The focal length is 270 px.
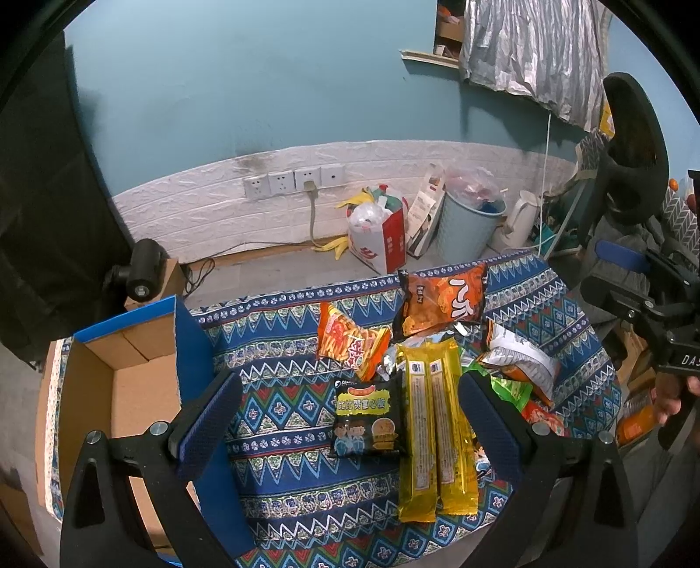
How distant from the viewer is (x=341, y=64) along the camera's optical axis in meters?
0.55

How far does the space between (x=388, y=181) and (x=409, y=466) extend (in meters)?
0.89

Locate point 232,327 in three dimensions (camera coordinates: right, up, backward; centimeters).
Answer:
(-17.6, -5.0, -38.0)

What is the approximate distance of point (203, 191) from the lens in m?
0.75

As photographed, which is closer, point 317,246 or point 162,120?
point 162,120

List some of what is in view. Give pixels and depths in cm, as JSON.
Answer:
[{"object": "empty blue cardboard box", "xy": [131, 367], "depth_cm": 33.0}, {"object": "white kettle", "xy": [520, 219], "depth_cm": 96.2}, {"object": "orange packet", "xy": [444, 299], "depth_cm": 34.1}, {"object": "patterned blue cloth", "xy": [280, 350], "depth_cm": 35.3}, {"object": "light blue bin", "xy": [470, 223], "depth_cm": 82.4}, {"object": "black packet", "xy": [369, 420], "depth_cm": 27.6}]

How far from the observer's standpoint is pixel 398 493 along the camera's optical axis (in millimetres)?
237

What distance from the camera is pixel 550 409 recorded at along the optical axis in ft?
0.98

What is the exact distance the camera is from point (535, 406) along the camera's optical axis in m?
0.28

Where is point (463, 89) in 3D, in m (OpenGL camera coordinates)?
(0.388, 0.693, -0.647)

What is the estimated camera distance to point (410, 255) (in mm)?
1016

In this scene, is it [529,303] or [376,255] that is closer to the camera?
[529,303]

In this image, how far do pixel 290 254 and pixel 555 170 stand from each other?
4.557 ft

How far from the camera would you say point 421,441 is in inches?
10.00

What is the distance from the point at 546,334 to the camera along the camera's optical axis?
38.4 cm

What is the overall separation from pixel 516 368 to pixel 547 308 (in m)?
0.18

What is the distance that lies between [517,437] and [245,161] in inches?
34.96

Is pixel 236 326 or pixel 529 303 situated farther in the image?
pixel 529 303
